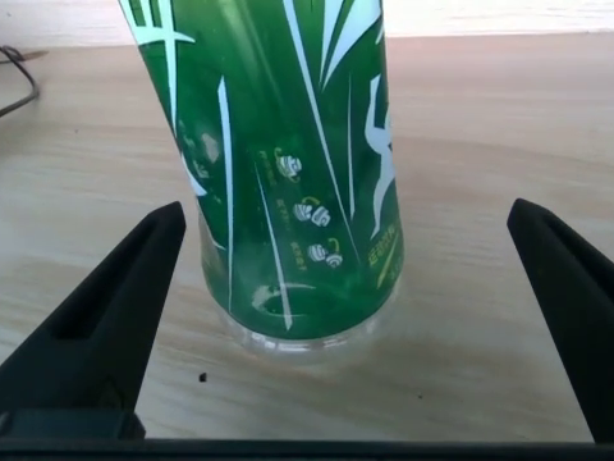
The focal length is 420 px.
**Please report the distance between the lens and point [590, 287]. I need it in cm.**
About 8.2 cm from the camera.

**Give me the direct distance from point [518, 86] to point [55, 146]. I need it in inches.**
My estimate is 13.4 in.

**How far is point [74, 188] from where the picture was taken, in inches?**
Its depth is about 10.1 in.

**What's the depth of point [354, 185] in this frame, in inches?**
Approximately 4.1 in.

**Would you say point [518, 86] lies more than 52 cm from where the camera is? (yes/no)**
No.

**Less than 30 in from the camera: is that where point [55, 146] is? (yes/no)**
Yes.

